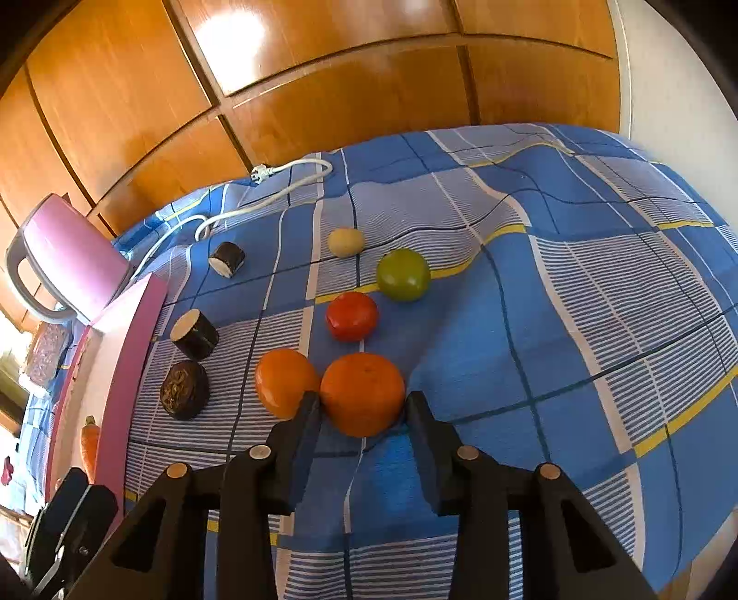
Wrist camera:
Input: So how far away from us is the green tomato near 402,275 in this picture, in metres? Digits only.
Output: 0.162
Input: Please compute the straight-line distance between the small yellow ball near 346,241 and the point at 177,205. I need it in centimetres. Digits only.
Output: 41.6
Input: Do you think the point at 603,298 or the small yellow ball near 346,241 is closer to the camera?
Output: point at 603,298
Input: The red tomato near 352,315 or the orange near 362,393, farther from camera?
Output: red tomato
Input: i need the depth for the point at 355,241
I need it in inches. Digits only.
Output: 8.4
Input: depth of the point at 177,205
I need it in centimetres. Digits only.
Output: 41.2
